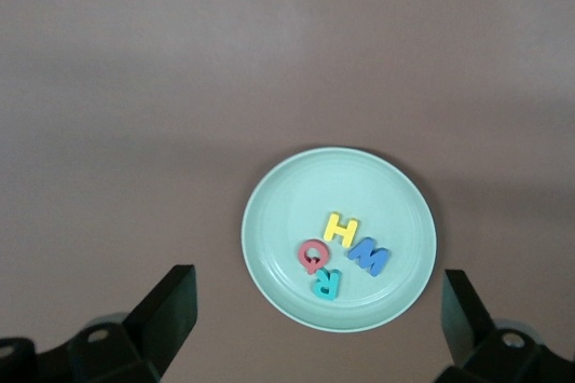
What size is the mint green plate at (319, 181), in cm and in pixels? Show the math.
Physical span ~ 19.9 cm
Edge pixels: (242, 239), (435, 239)
Span in the image = 435 - 242 = 193 px
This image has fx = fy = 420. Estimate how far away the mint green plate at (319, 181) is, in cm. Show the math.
Depth = focal length * physical span / span in the image = 420 * 19.9 / 193 = 43.3 cm
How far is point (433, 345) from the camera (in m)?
0.463
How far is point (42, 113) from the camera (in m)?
0.466
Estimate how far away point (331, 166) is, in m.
0.437
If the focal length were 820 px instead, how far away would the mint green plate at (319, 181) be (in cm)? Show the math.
Depth = focal length * physical span / span in the image = 820 * 19.9 / 193 = 84.5 cm
